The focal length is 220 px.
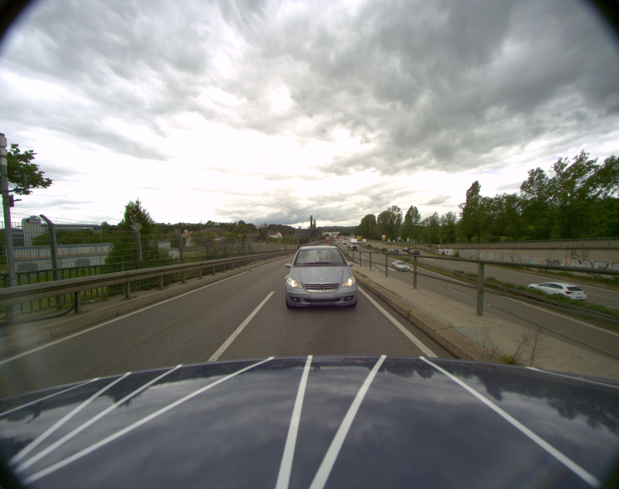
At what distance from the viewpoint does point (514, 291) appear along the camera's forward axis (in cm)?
2119

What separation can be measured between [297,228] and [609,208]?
202ft

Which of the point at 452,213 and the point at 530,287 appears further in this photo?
the point at 452,213

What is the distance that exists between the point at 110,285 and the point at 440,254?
2610 inches

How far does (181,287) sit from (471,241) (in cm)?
8250

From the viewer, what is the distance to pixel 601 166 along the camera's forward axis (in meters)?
37.5

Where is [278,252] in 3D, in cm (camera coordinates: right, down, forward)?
(-444, 83, 3026)

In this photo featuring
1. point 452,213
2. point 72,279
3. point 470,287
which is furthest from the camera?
point 452,213

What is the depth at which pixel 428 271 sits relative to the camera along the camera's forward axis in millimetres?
35451

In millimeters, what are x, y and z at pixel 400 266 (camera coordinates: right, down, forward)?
(15610, 3359, 37706)

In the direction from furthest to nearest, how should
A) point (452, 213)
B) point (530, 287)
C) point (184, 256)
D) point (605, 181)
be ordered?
1. point (452, 213)
2. point (605, 181)
3. point (530, 287)
4. point (184, 256)

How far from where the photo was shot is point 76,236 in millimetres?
5785

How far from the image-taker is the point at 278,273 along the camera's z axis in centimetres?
1351

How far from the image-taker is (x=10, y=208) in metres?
4.10

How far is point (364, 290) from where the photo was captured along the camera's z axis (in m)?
7.90

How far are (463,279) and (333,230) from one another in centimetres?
4364

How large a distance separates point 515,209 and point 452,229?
3469cm

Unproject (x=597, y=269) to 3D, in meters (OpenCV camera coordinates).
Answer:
(34.82, 2.69, 26.36)

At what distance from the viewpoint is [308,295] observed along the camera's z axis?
4920mm

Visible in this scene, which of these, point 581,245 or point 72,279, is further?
point 581,245

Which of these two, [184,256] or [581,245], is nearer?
[184,256]

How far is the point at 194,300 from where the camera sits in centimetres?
721

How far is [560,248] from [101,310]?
4718 cm
